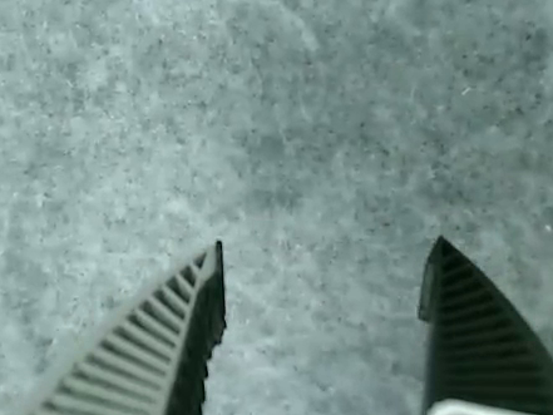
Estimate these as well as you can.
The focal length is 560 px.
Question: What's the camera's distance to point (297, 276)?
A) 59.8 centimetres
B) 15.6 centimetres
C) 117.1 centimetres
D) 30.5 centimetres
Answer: B

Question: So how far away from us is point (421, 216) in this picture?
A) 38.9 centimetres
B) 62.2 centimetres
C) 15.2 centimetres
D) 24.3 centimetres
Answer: C

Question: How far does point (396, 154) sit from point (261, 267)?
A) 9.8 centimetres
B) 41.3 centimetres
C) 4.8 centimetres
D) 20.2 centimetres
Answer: C

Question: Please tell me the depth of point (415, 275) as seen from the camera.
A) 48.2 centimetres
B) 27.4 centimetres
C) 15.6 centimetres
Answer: C

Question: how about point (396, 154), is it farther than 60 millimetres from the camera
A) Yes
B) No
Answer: A

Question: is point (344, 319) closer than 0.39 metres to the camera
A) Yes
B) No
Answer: A

